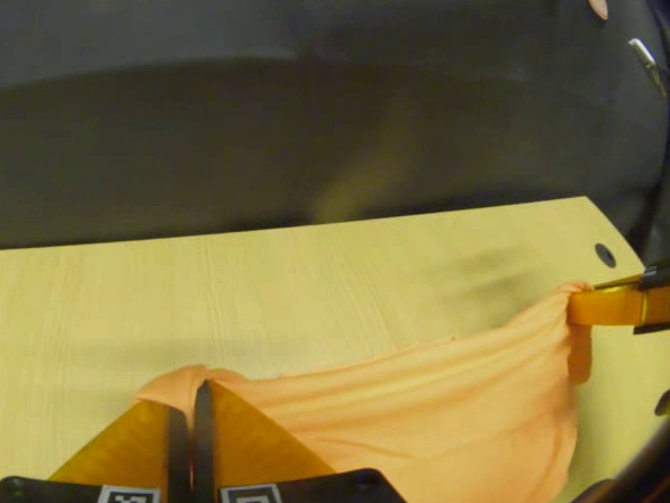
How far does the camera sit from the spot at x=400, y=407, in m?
0.251 m
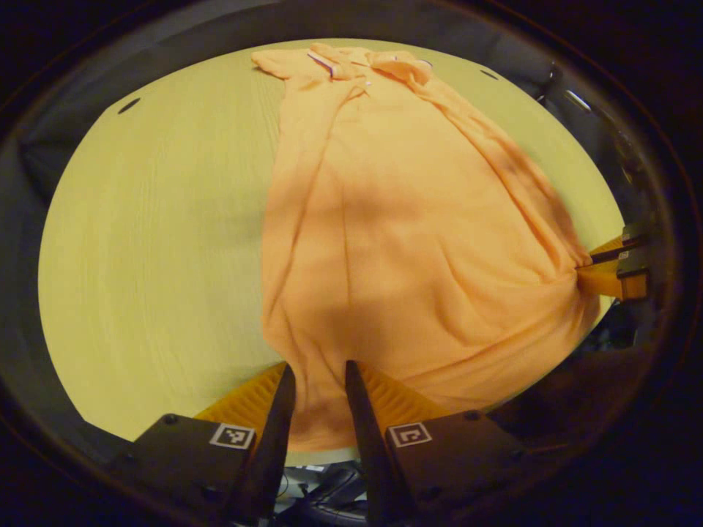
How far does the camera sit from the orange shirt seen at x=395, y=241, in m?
0.165 m
